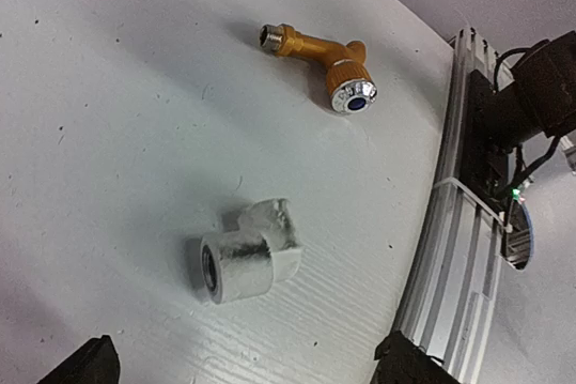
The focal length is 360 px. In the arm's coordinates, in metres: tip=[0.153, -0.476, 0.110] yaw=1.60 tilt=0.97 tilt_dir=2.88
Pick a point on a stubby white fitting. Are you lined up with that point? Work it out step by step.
Stubby white fitting: pixel (246, 257)
Where the gripper would land if lowered straight down: (179, 350)
Gap right in the image ≈ 0.023 m
Gap up in the image ≈ 0.047 m
Image right, in the arm's axes = (cos(yaw), sin(yaw)) = (cos(1.60), sin(1.60)) = (-0.029, 1.000)
Image up, in the arm's axes = (-sin(yaw), cos(yaw)) = (-1.000, -0.029)
Move = gap right × image right + gap up × image up = 0.023 × (-0.029, 1.000) + 0.047 × (-1.000, -0.029) = (-0.048, 0.022) m
Goal = tip + move = (0.153, -0.476) + (-0.048, 0.022) = (0.105, -0.454) m
Distance to move = √((-0.048)² + 0.022²) = 0.053 m
Lined up (within 0.02 m)? 0.053 ≥ 0.02, so no
